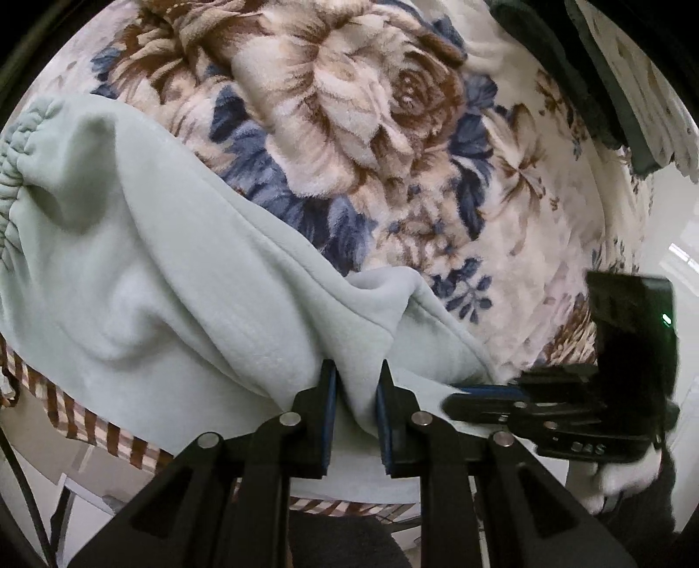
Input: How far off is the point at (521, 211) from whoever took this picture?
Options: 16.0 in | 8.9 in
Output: 8.9 in
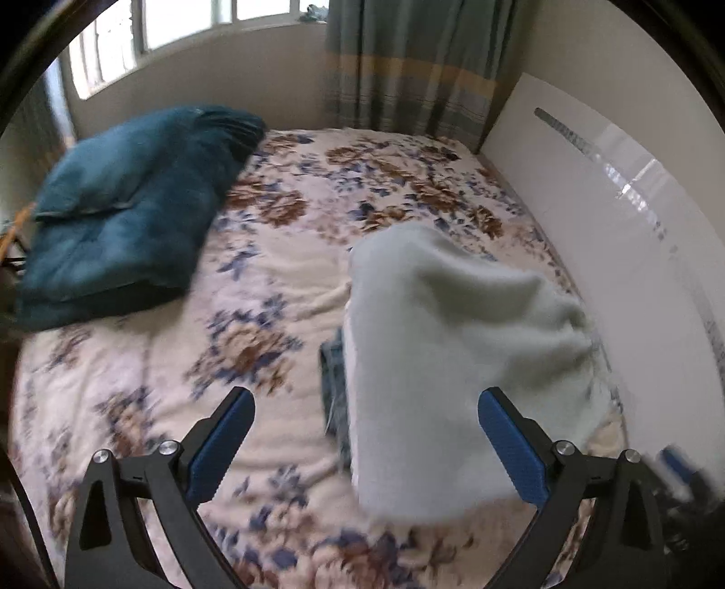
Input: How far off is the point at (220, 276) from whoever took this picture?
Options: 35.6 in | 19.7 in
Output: 19.7 in
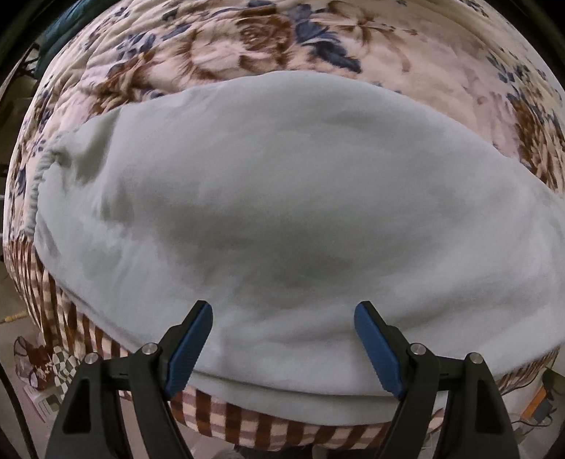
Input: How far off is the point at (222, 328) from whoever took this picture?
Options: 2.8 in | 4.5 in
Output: 4.5 in
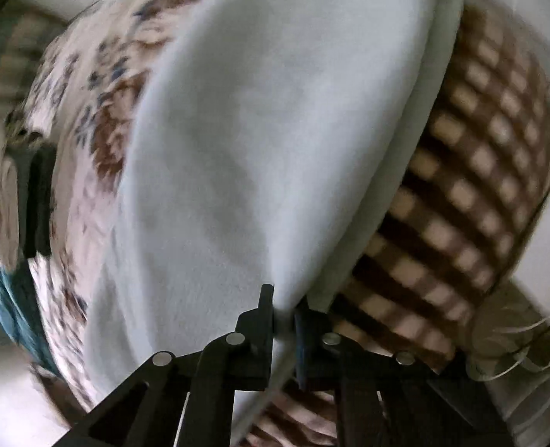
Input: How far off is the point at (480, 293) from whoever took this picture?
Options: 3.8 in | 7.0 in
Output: 3.8 in
